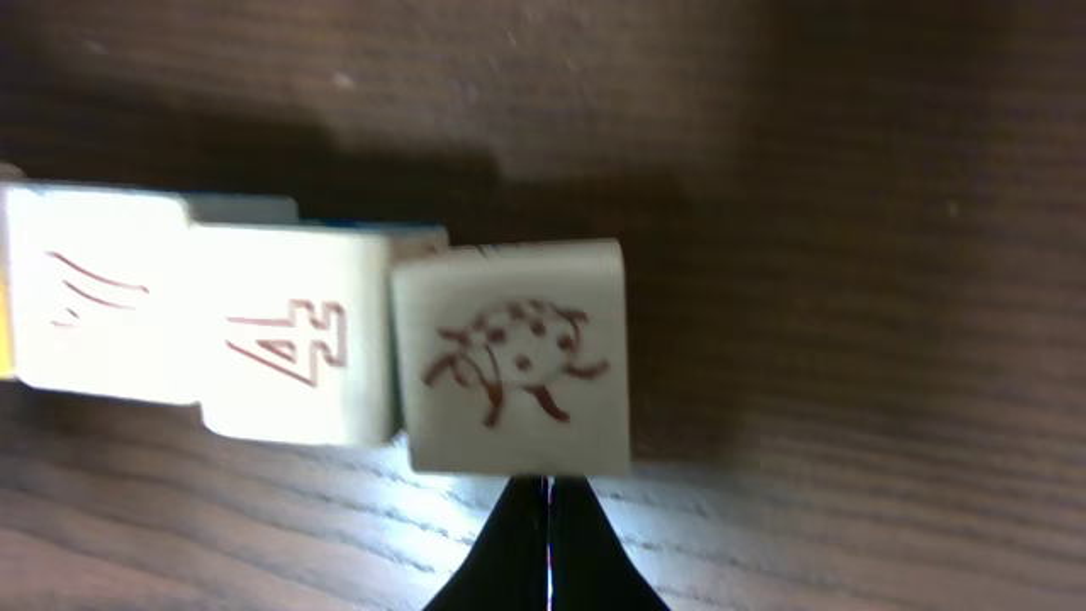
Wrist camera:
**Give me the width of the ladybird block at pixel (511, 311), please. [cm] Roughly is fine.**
approximately 3 cm

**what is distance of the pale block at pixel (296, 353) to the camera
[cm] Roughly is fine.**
approximately 7 cm

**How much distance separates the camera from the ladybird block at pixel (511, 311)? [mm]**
approximately 69 mm

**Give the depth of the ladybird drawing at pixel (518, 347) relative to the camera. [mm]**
approximately 69 mm

